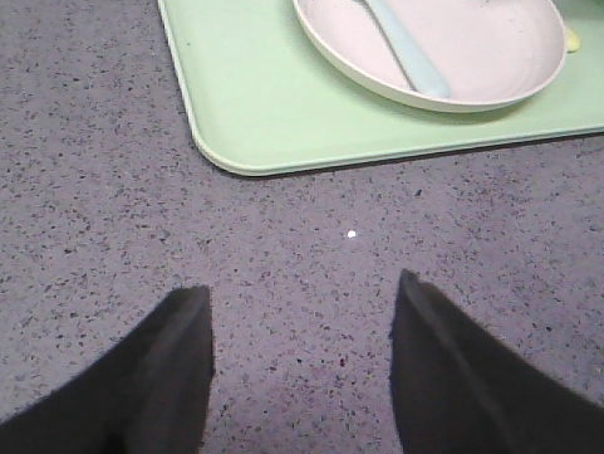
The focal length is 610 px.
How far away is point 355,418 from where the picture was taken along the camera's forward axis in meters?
0.28

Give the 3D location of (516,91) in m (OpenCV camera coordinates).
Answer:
(0.142, -0.090, 0.404)

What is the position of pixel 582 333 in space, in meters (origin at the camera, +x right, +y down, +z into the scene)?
(0.146, 0.055, 0.327)

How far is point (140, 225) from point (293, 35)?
18.2cm

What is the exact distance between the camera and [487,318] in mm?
322

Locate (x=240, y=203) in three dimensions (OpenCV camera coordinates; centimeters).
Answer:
(-3.4, -1.3, 33.5)

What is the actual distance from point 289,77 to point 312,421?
0.706ft

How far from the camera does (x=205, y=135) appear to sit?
1.154 feet

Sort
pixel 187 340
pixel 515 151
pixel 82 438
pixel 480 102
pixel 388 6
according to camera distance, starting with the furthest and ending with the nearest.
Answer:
pixel 388 6 → pixel 515 151 → pixel 480 102 → pixel 187 340 → pixel 82 438

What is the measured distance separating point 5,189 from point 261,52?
0.18 meters

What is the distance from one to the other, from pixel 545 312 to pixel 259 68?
22.3cm

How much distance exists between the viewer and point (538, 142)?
0.40 meters

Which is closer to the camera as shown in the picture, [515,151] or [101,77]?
[101,77]

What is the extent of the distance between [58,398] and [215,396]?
0.20 meters

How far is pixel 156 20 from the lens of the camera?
1.325 feet

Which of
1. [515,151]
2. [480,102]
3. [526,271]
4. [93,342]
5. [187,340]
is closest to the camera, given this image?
[187,340]

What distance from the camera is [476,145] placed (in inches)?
14.87

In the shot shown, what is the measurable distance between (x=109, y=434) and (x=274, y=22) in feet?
1.27

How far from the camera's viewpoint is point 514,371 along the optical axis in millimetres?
85

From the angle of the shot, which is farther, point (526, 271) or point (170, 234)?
point (526, 271)

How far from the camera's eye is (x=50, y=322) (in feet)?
0.92

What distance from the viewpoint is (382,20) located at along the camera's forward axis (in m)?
0.42
